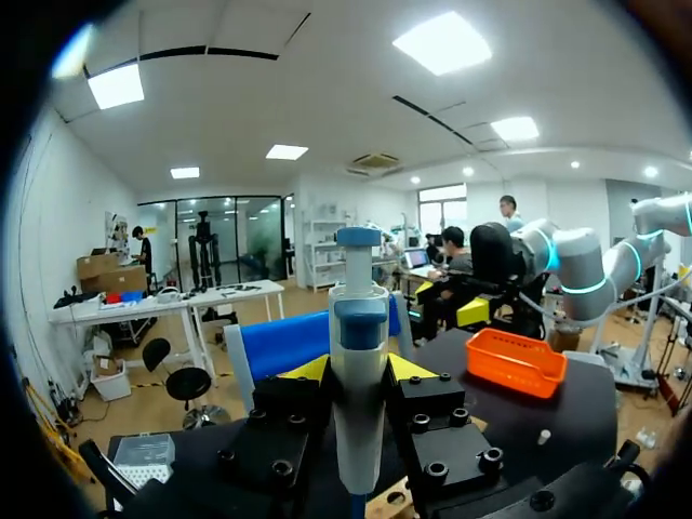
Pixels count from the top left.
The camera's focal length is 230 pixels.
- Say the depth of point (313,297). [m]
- About 4.189 m.
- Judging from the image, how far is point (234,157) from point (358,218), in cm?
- About 322.2 cm, straight-line.
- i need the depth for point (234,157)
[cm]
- I'd estimate 318.9 cm.
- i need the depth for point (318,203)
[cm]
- The depth is 485.6 cm.
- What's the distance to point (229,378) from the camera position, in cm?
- Estimated at 161.5 cm.
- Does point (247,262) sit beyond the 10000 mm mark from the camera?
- No
